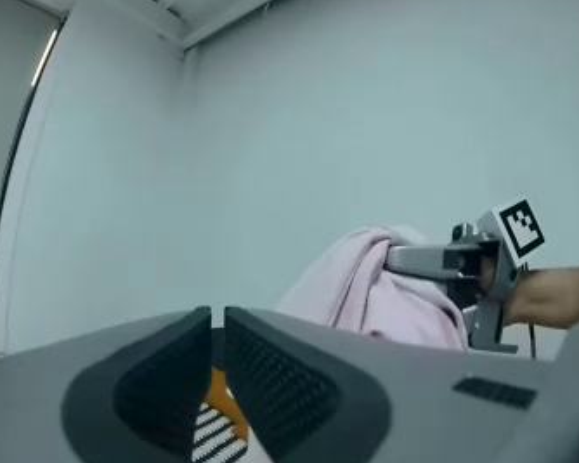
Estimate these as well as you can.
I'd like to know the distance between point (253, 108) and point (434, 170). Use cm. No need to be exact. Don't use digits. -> one hundred one centimetres
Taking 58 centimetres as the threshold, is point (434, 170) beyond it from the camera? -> yes
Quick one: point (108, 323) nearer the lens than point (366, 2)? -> no
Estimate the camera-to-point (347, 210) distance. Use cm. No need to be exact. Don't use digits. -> one hundred fifteen centimetres
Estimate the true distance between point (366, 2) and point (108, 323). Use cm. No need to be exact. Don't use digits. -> two hundred fifty centimetres
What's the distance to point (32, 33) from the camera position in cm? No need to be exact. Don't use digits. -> eighty-one centimetres
